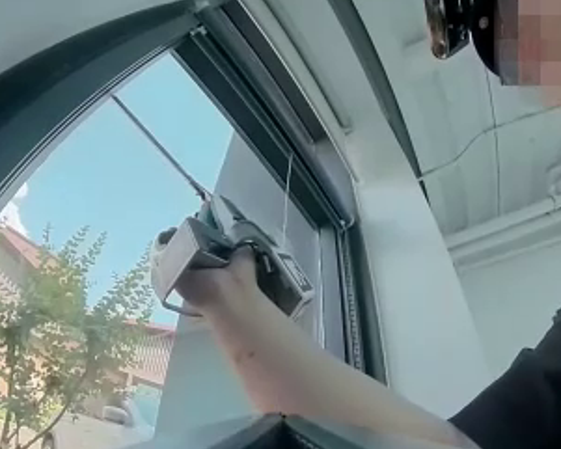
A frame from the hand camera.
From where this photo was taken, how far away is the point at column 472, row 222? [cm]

213.4 centimetres

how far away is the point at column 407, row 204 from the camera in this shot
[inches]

33.7 inches

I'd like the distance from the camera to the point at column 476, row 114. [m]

1.541 metres

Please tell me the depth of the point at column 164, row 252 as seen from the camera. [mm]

246 millimetres

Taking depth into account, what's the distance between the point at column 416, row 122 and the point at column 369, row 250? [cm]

99.9 centimetres

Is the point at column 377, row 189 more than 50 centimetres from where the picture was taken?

Yes

